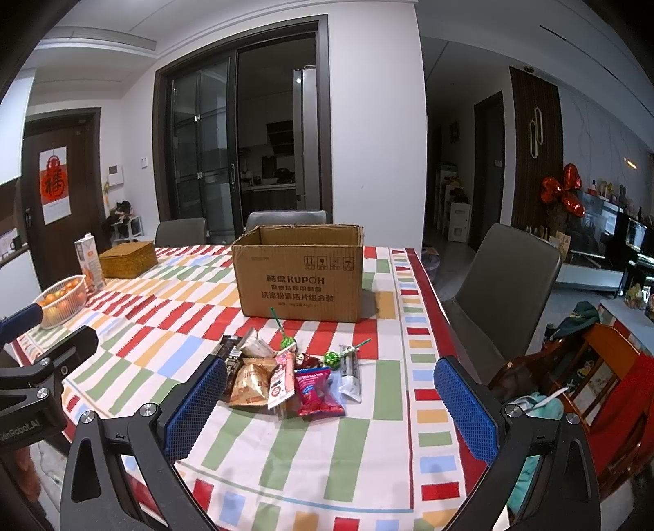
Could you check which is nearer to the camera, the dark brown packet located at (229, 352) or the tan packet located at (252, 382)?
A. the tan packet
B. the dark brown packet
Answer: A.
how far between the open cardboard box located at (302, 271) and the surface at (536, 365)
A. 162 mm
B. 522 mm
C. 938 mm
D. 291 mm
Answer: B.
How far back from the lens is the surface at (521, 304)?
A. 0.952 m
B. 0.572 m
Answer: B.
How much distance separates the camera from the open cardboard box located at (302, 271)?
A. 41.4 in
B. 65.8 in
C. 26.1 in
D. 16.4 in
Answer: D.
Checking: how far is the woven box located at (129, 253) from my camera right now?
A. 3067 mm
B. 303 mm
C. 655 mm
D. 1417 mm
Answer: C.
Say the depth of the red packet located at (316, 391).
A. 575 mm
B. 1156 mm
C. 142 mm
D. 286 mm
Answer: D.
